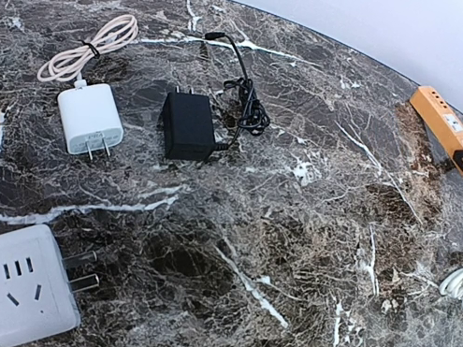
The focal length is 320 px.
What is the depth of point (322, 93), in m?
0.342
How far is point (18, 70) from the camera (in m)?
0.233
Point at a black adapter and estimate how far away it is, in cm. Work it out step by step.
Location: (186, 111)
Endpoints: (185, 92), (191, 159)
Size in pixels = sqrt((191 - 185)^2 + (159 - 92)^2) = 67 px
Physical size ≈ 5.4 cm
Depth = focal length * physical size / size in pixels = 320 * 5.4 / 67 = 25.8 cm
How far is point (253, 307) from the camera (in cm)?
23.1
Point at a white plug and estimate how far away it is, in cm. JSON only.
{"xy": [16, 296], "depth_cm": 13.4}
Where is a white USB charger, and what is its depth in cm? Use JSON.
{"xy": [91, 121], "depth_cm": 21.0}
